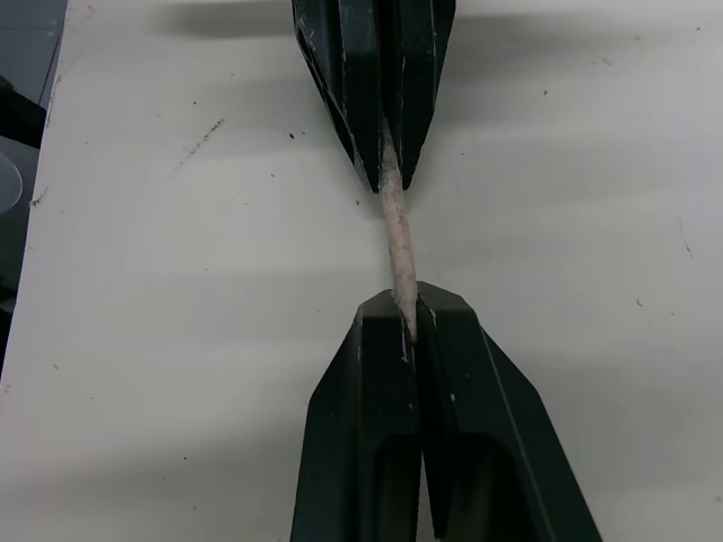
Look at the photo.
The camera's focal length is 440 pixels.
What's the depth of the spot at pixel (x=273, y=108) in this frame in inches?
It's roughly 5.0 inches from the lens.
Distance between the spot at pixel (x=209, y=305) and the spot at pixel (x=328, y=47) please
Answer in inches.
2.4 inches or so.
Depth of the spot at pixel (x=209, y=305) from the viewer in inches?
Roughly 4.0 inches from the viewpoint.
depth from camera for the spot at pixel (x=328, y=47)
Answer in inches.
About 3.4 inches from the camera.
